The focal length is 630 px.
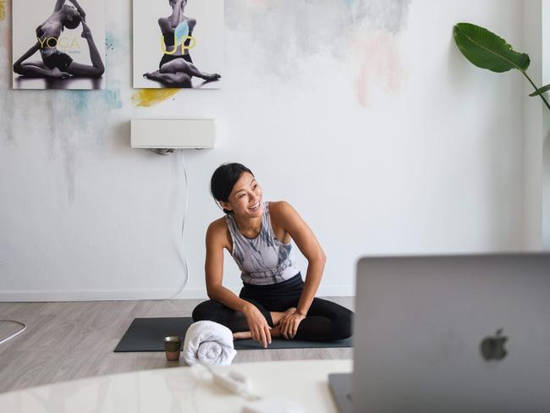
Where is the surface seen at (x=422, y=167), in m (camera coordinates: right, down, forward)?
(0.93, -0.25, 3.97)

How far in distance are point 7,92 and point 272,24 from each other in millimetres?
1659

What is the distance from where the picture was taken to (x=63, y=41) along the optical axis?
3762mm

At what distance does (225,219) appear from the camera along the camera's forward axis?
2758 mm

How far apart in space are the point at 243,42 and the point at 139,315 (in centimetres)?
173

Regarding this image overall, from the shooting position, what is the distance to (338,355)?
257 centimetres

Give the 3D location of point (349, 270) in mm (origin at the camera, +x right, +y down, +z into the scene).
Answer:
(466, 403, 3961)

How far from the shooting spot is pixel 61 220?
3.84m

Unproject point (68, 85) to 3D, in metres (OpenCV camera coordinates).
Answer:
(-1.25, -0.73, 3.79)

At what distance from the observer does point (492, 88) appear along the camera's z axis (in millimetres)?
3969

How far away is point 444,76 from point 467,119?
0.31m

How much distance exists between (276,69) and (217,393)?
125 inches

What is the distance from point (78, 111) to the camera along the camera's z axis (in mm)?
3811

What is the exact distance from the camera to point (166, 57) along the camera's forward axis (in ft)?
12.5

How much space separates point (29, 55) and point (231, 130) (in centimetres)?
129

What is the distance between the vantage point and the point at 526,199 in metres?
3.96

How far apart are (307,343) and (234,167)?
827 millimetres

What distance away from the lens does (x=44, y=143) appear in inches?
150
